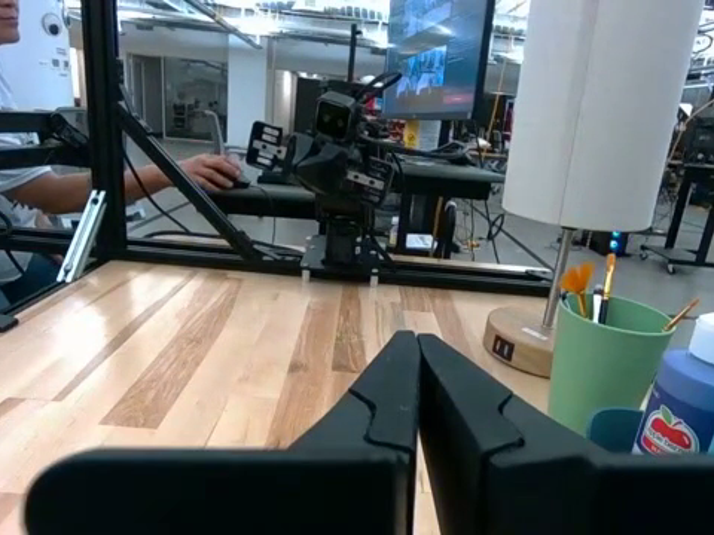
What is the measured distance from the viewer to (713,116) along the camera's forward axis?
4.029 metres

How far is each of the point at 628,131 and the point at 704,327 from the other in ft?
0.819

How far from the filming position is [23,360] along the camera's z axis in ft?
1.540

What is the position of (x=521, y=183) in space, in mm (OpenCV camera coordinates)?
(173, -88, 503)

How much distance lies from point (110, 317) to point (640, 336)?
21.54 inches

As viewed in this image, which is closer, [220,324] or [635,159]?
[635,159]

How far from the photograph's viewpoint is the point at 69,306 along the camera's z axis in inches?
23.25

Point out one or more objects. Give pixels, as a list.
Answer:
- brushes (607, 278)

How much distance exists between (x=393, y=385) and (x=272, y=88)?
5.174 m

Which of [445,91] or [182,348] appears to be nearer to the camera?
[182,348]

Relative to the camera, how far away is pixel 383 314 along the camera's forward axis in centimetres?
65.5

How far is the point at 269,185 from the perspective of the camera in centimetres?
122.3

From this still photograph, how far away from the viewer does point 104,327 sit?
0.548 m

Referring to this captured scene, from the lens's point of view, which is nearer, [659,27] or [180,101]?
[659,27]

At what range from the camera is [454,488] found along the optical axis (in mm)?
73

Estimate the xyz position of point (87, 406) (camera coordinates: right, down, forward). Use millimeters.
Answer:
(-226, 117, 409)

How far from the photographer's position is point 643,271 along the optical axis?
12.882 feet

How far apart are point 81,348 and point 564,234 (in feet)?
1.707
